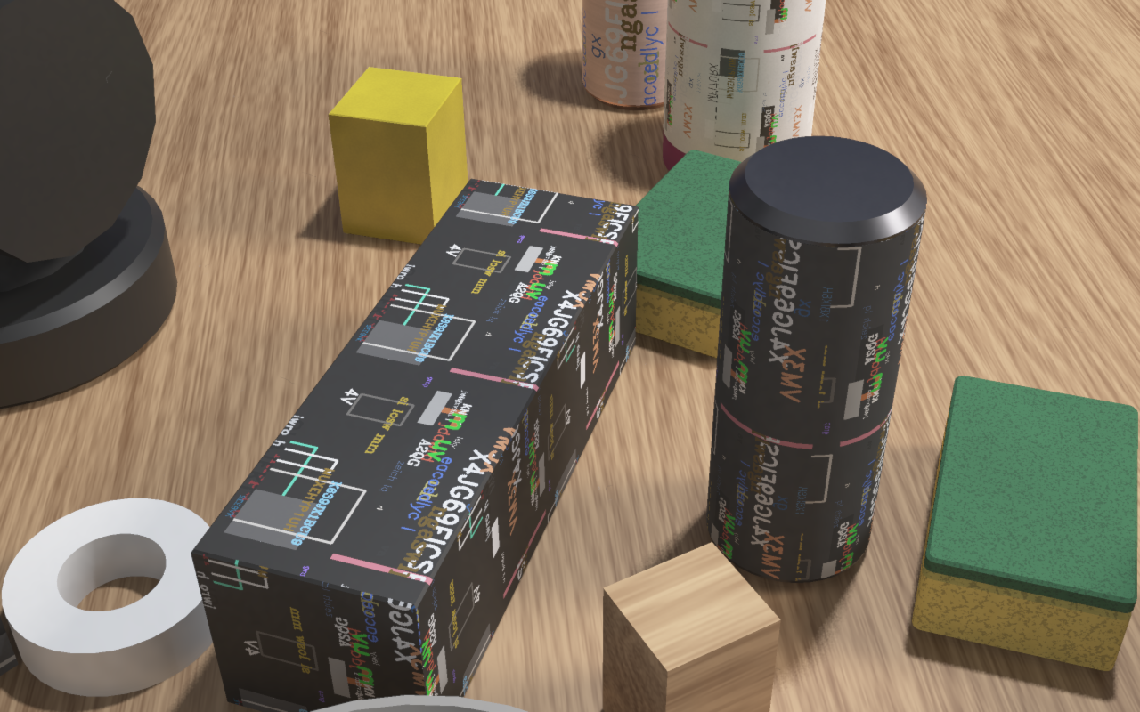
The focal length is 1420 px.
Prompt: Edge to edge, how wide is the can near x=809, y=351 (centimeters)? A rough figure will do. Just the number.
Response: 5

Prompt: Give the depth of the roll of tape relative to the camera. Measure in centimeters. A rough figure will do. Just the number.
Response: 41

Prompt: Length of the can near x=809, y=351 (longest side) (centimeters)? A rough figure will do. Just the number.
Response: 14

